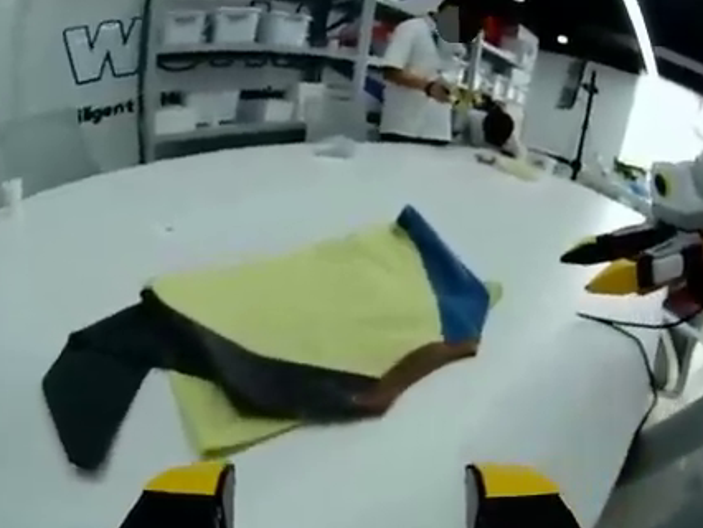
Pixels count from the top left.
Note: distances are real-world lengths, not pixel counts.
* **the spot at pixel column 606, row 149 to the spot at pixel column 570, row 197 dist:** 4.522 m
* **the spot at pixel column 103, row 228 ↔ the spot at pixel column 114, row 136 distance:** 2.158 m
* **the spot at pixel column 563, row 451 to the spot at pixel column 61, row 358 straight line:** 0.431 m
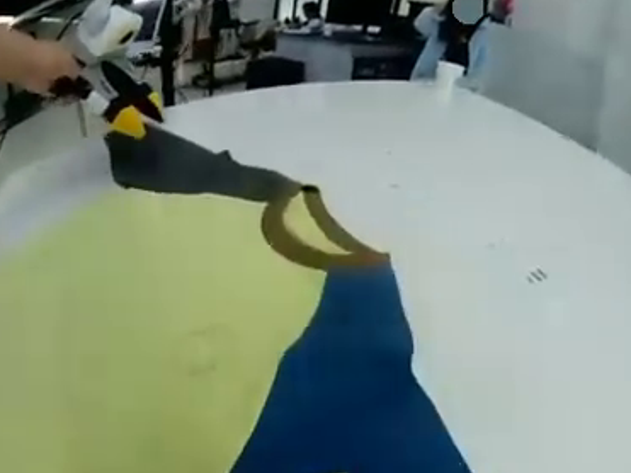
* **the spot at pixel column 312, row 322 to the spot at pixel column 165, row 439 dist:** 0.113 m
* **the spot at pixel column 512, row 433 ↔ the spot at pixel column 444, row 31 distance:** 2.170 m
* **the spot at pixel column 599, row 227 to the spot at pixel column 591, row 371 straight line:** 0.257 m
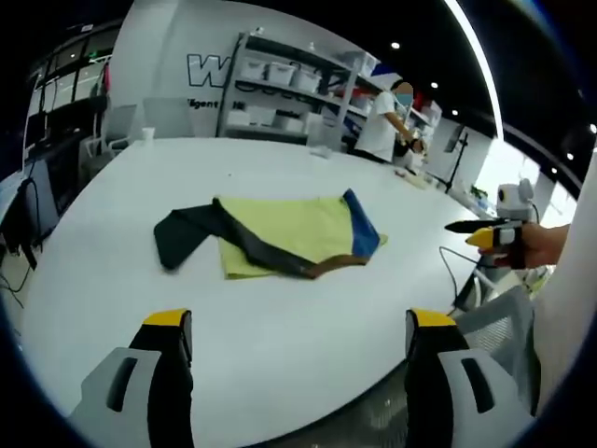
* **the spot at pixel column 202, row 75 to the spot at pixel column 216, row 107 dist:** 0.528 m
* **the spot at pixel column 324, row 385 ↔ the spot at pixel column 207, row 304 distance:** 0.164 m
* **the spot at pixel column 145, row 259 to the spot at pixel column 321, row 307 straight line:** 0.268 m
